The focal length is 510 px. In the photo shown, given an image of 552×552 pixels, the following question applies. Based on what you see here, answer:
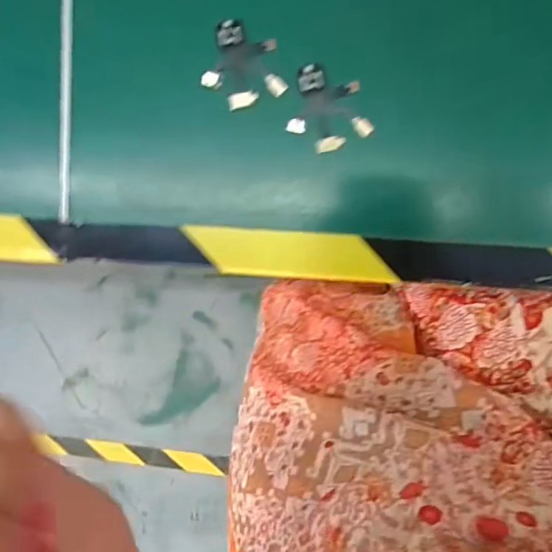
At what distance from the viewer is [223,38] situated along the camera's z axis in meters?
0.212

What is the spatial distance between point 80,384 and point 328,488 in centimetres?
86.4

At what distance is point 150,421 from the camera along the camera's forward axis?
3.455 ft

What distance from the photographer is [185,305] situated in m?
1.008

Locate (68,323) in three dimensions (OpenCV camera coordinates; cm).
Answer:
(-44.5, 10.2, 109.1)

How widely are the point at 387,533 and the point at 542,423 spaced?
13.1 cm

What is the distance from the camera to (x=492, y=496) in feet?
0.992

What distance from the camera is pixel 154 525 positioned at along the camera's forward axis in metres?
1.087

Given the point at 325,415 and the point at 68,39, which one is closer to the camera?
the point at 68,39

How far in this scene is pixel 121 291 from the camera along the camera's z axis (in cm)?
104.7

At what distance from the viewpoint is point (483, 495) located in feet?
0.997

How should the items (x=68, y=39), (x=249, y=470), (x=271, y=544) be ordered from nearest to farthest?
(x=68, y=39)
(x=271, y=544)
(x=249, y=470)

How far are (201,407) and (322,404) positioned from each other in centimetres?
69.4

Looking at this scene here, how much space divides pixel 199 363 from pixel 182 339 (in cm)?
6.0

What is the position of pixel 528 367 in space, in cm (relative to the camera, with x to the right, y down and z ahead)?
(17.7, 6.4, 35.8)

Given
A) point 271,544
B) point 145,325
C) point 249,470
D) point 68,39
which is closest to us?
point 68,39

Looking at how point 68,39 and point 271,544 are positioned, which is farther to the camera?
point 271,544

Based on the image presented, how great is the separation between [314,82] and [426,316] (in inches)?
9.11

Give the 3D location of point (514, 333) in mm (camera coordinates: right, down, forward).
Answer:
(167, 41, 357)

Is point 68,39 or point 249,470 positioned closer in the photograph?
point 68,39

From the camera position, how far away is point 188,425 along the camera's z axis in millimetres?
1032

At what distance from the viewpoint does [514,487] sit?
0.304 meters

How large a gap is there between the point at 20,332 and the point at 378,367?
0.980m
